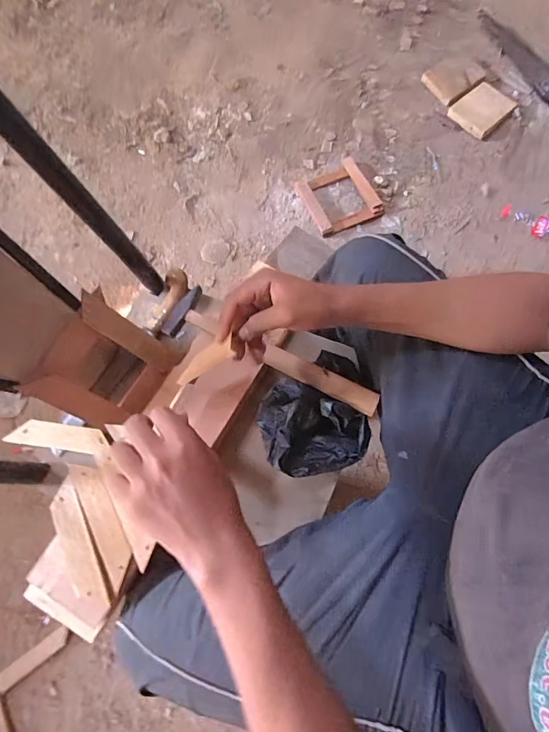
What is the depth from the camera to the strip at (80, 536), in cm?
50.1
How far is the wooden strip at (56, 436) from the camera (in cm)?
59.5
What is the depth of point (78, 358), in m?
0.548
